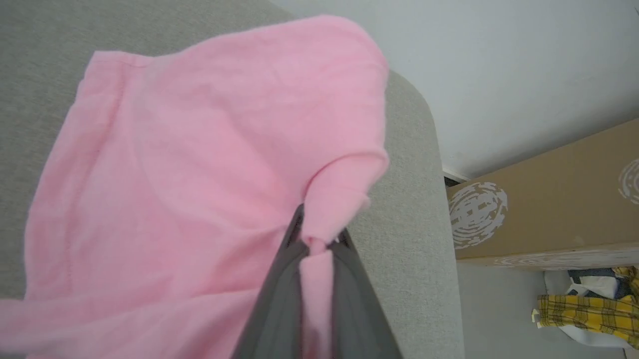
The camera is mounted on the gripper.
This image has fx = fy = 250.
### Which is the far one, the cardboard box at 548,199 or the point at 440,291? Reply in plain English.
The cardboard box at 548,199 is the more distant one.

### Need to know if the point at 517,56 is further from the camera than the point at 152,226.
yes

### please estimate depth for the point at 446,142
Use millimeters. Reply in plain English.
Close to 680 millimeters.

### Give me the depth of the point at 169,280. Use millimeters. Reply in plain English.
128 millimeters from the camera.

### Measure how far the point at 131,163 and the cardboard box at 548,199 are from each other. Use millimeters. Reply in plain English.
Best guess: 764 millimeters.

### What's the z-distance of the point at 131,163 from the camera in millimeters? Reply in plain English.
It's about 140 millimeters away.

